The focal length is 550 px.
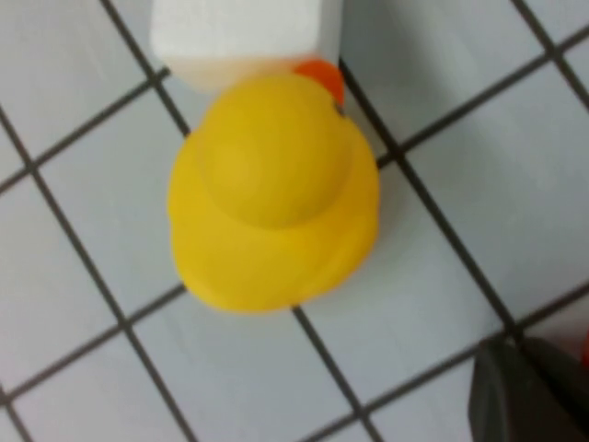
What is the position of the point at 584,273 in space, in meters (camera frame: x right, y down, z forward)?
(0.073, 0.012, 0.138)

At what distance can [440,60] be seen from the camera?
0.475 ft

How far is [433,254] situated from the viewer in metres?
0.143

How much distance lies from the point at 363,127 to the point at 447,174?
0.082 ft

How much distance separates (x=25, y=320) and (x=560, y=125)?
0.501ft

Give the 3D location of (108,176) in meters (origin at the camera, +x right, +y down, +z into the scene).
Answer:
(-0.050, -0.014, 0.157)

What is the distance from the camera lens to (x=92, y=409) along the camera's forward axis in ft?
0.516

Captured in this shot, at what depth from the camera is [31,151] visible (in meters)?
0.160

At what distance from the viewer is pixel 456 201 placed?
14.3cm

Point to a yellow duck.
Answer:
(276, 193)

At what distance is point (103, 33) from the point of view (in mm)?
157

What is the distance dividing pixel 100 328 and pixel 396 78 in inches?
4.16

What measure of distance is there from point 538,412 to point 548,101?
8.5 centimetres

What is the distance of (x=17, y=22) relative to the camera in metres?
0.161

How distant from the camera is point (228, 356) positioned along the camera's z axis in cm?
15.1
